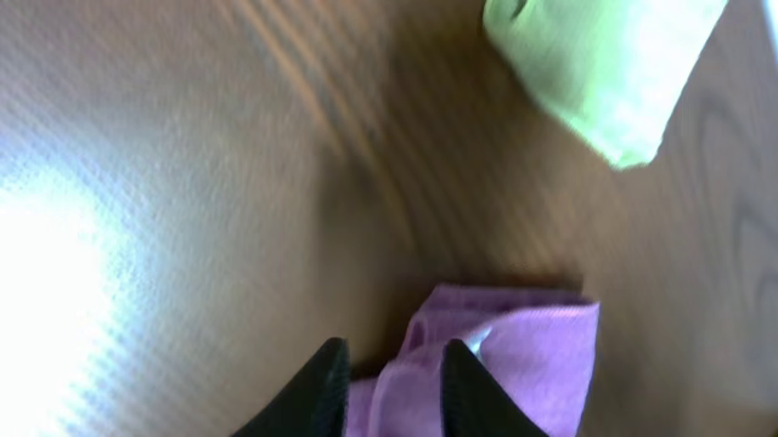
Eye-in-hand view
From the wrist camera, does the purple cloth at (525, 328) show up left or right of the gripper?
right
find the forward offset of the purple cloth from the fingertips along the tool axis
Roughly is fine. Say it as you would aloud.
ninety-four millimetres
